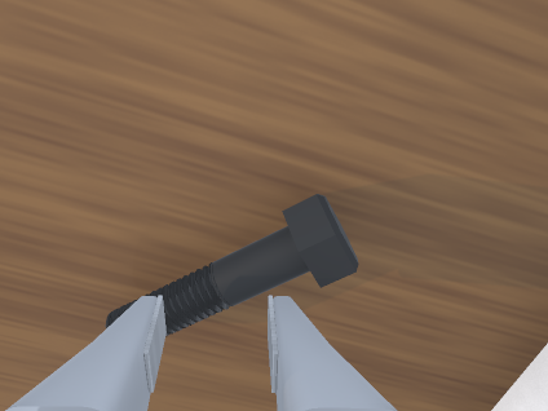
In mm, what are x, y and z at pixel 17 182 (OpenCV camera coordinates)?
(-103, -9, 164)

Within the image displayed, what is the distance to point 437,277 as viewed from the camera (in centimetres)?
20.3

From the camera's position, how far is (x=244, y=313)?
205 millimetres

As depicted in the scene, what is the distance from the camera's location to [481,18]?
0.498ft

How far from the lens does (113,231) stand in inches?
7.01

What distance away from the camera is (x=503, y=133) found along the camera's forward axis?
17.3 cm

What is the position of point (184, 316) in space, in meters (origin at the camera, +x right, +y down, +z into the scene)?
(-0.037, 0.044, 0.172)

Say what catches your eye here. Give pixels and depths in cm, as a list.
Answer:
- bolt (260, 266): 16.4 cm

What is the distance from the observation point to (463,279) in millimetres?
205

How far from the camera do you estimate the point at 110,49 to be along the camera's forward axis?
0.472ft

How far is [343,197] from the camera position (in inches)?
7.08
